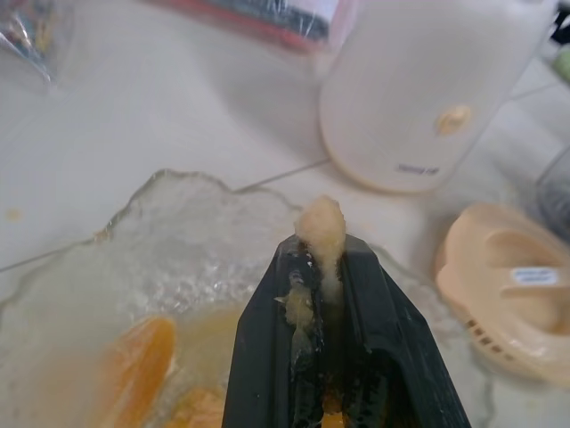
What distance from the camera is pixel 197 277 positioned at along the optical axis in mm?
205

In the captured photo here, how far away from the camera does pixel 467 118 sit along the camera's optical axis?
0.243 m

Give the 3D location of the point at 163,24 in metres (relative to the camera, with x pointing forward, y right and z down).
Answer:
(0.373, -0.130, -0.204)

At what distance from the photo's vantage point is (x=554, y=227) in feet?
1.029

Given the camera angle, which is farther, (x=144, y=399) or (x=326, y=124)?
(x=326, y=124)

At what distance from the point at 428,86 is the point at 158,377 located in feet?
0.757

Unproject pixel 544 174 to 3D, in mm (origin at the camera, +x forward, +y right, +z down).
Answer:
(364, 272, -43)

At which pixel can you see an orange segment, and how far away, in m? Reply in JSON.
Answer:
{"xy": [321, 224], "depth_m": 0.081}

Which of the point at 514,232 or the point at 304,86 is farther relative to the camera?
the point at 304,86

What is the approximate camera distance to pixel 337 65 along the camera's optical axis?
267mm

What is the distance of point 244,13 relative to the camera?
372mm

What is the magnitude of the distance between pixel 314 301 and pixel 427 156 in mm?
229

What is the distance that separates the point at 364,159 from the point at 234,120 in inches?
4.69

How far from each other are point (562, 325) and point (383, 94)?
20.0 centimetres

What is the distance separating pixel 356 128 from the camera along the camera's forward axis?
0.263 m

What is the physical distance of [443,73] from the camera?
0.719 feet

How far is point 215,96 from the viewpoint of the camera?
32.3 cm

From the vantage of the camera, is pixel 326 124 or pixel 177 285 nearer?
pixel 177 285
